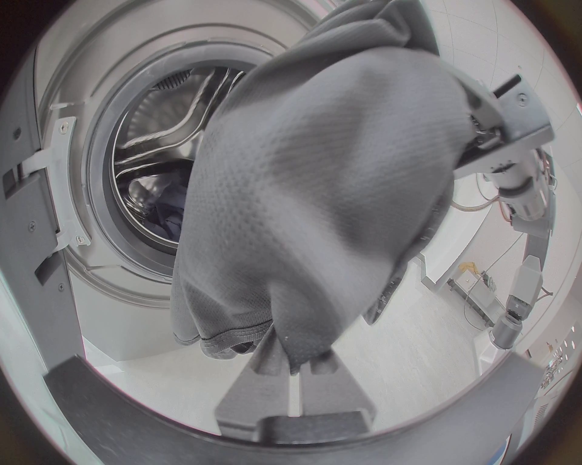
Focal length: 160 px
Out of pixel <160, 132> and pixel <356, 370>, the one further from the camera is pixel <356, 370>.
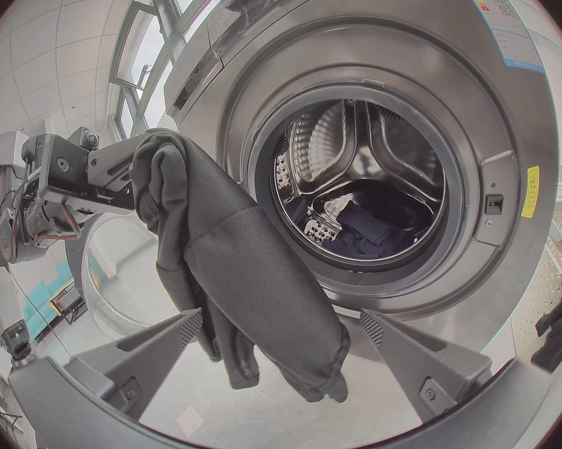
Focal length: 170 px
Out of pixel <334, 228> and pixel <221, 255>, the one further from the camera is pixel <334, 228>.
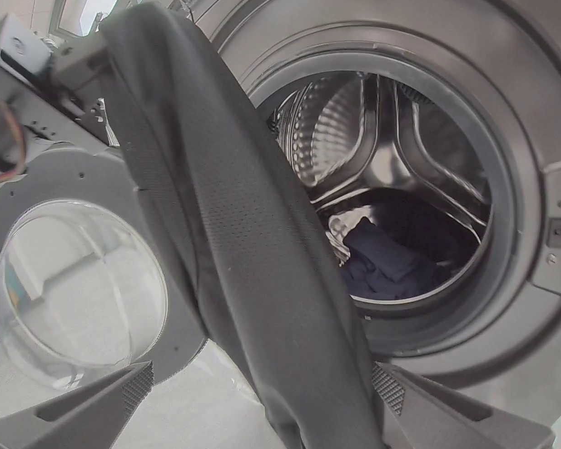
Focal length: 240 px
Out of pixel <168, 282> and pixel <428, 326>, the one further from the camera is pixel <168, 282>.
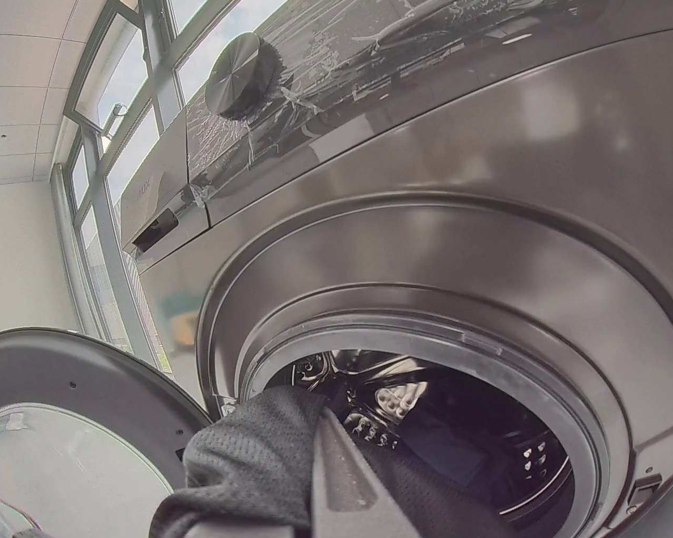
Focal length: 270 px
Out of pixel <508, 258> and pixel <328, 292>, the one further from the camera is pixel <328, 292>.
